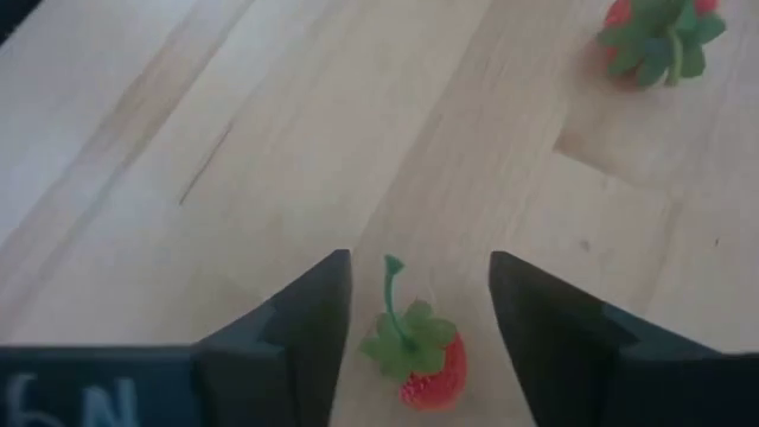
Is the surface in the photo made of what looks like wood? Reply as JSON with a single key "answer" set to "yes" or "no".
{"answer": "yes"}
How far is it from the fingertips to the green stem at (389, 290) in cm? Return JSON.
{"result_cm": 1.9}
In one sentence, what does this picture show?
A dark two-fingered gripper is positioned over a pale wooden surface with two red strawberries on it.
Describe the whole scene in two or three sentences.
Two red strawberries with green leaves and stems, possibly toys, lie on a light wooden surface. One is near the bottom center, between the dark fingers of a gripper, and the other is partly cut off at the top right.
